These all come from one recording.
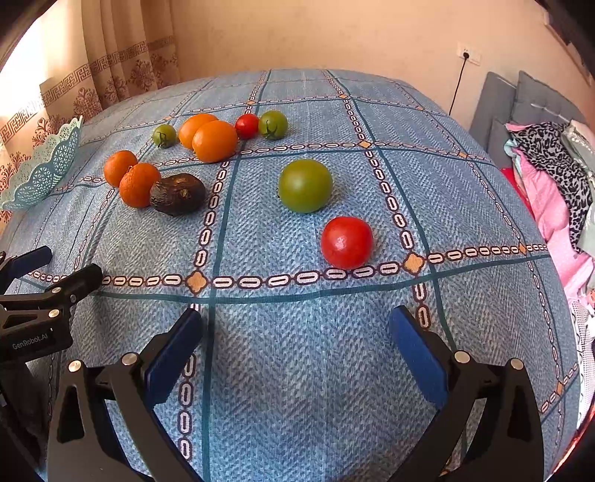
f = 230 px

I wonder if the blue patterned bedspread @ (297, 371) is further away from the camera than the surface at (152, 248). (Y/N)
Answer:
N
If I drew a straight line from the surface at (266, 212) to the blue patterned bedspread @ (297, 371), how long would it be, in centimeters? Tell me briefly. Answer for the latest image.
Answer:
~9.9 cm
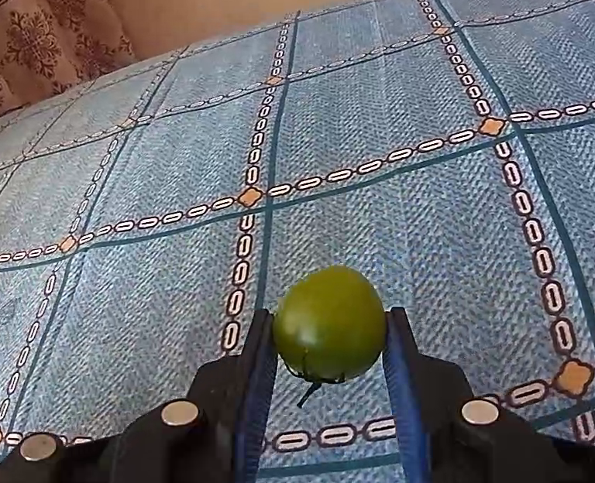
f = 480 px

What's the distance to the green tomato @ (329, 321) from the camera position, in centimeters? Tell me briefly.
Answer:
Close to 10.5 cm.
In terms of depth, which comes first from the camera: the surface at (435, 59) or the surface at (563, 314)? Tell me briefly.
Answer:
The surface at (563, 314).
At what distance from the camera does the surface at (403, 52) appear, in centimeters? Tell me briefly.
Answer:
29.6 cm, roughly.
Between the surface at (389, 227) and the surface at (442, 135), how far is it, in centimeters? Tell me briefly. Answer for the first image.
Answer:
About 19.1 cm apart.
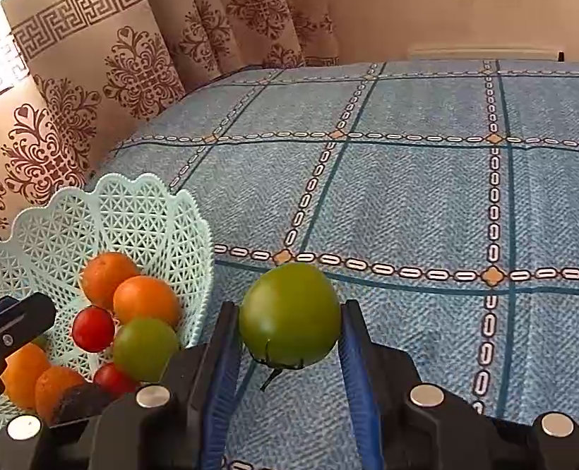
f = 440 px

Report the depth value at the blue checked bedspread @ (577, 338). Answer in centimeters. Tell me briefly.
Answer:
Maybe 17.9 cm.
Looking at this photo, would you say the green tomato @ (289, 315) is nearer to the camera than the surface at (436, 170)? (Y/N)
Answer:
Y
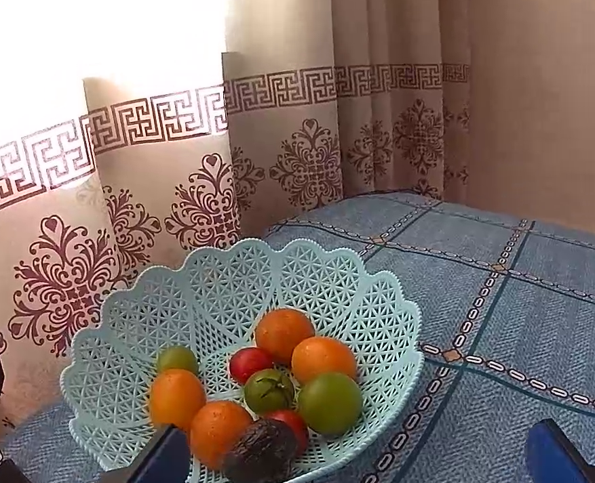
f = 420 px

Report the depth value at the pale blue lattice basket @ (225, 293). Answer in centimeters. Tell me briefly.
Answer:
31.9 cm, roughly.
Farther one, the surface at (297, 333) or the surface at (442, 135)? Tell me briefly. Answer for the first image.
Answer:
Farther: the surface at (442, 135)
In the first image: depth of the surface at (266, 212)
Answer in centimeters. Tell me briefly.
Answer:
The surface at (266, 212) sits about 14.9 cm away.
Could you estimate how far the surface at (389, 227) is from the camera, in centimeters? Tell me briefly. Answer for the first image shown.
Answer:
It's about 13.6 cm away.
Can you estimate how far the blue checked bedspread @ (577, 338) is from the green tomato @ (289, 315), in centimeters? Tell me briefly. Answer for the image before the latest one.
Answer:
That's roughly 16.3 cm.
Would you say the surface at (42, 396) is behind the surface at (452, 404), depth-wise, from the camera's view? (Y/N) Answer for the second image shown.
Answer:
Y
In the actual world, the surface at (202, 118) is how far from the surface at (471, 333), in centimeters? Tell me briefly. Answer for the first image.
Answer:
Estimated: 26.9 cm.
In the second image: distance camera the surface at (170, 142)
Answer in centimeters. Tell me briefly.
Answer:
Depth: 30.9 cm.
